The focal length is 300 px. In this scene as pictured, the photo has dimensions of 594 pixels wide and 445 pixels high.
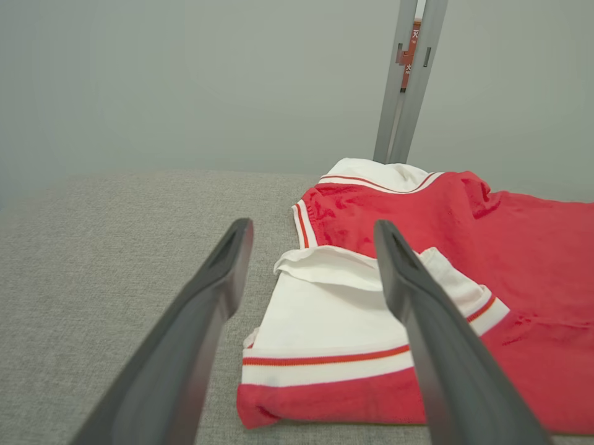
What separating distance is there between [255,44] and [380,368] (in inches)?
23.25

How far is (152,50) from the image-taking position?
56.9 centimetres

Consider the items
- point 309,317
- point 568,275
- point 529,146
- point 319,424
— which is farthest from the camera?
point 529,146

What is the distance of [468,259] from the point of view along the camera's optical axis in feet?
0.78

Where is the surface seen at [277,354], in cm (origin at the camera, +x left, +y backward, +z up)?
(1.0, -16.6, -7.2)

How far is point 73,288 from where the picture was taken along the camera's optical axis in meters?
0.22

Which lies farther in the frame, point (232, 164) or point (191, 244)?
point (232, 164)

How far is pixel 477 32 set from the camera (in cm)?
52.4

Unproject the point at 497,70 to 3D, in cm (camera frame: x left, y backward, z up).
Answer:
(-39.3, -55.9, 29.9)

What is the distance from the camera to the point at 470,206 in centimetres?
30.4

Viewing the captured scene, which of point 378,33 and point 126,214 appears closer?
point 126,214

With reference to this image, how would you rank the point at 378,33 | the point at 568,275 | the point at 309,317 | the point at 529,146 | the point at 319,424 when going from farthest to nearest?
the point at 529,146
the point at 378,33
the point at 568,275
the point at 309,317
the point at 319,424

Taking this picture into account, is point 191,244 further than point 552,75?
No

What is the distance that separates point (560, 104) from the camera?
58.9cm

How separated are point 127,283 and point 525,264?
321mm

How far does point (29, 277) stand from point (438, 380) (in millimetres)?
292

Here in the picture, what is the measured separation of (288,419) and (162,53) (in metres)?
0.65

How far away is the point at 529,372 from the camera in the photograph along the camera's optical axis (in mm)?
172

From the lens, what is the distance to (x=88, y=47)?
566 mm

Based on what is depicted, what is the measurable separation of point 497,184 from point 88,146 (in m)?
0.97

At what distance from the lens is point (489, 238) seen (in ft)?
0.91

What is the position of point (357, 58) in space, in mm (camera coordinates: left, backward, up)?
(-117, -568, 320)
